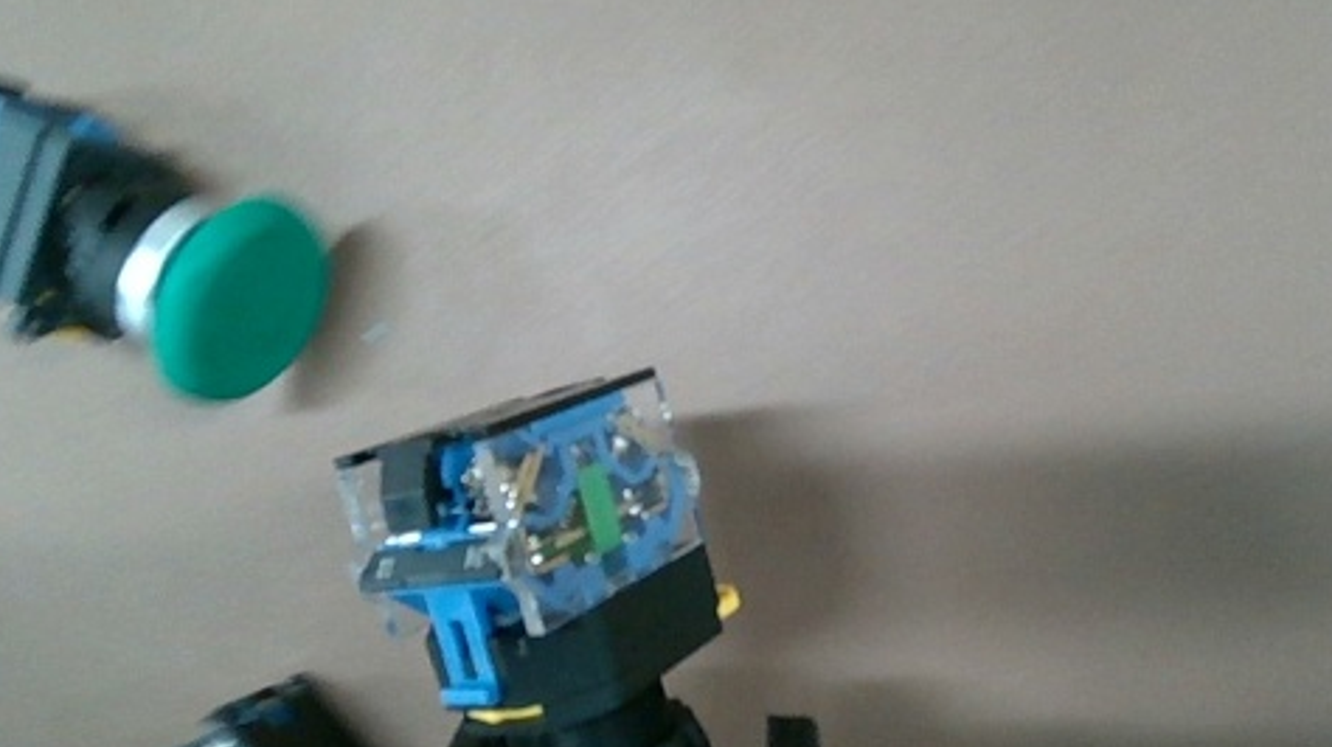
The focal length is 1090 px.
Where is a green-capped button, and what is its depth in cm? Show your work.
Location: (245, 285)
Edge pixels: (164, 373), (311, 226)
Size in the image = √((311 − 164)² + (373 − 226)²) = 208 px
Physical size ≈ 3.5 cm
Distance = focal length × physical size ÷ size in the image = 1090 × 3.5 ÷ 208 = 18.3 cm
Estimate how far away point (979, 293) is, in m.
0.190
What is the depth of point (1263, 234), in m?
0.181
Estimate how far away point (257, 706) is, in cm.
19.5
